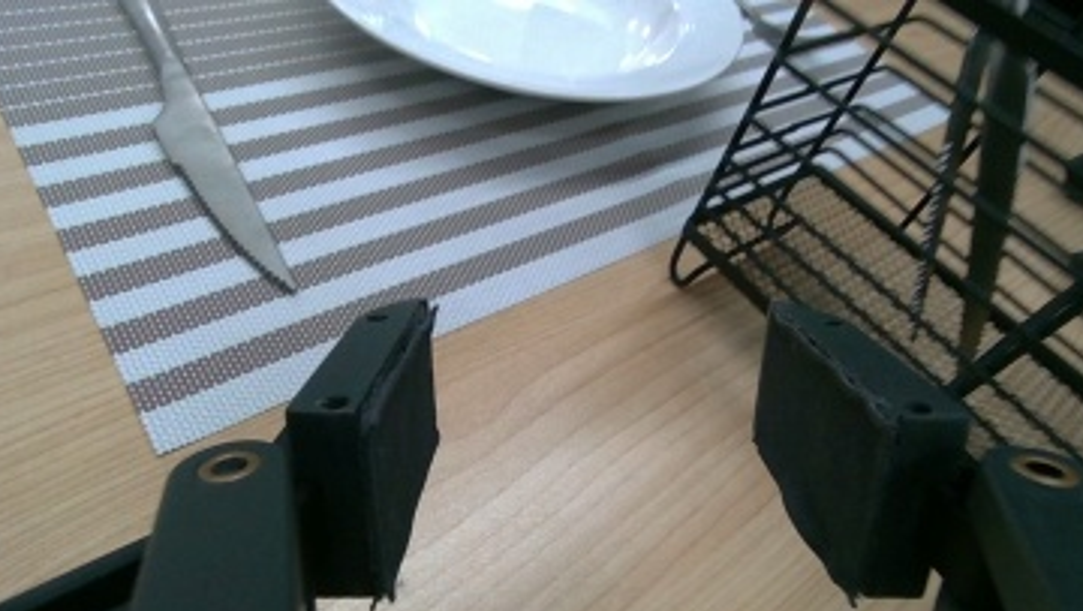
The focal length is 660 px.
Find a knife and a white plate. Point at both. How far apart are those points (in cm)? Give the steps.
Knife: pixel (188, 127), depth ~ 24.7 cm
White plate: pixel (555, 49), depth ~ 32.5 cm
Gap across the image ~ 15.5 cm
Depth gap = 32.5 - 24.7 = 7.8 cm
Distance = sqrt(gap across the image**2 + depth gap**2) = sqrt(15.5**2 + 7.8**2) = 17.4 cm
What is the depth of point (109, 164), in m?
0.231
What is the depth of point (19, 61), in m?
0.252
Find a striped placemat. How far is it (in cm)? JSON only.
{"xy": [452, 191], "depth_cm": 25.8}
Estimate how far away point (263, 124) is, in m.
0.258
